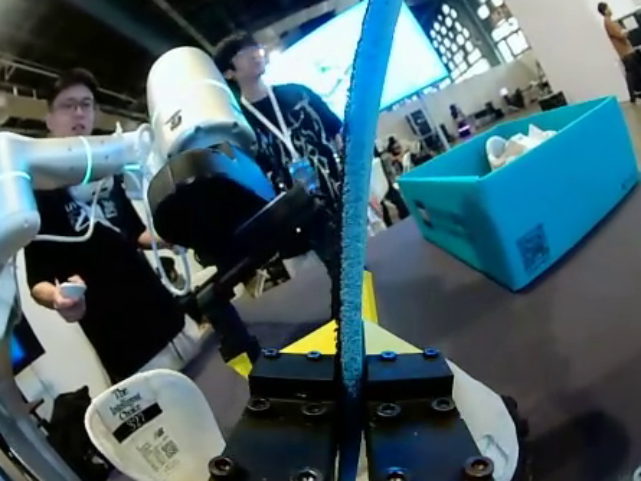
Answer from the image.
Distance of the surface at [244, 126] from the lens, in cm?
26.0 centimetres.

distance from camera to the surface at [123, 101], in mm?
4928 millimetres.

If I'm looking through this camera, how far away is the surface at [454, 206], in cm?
36.1 centimetres.

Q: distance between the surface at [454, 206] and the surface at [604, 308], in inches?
9.0 inches.

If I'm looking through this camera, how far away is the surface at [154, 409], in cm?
13.1 centimetres.

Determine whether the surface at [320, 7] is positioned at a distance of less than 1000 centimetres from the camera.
Yes.

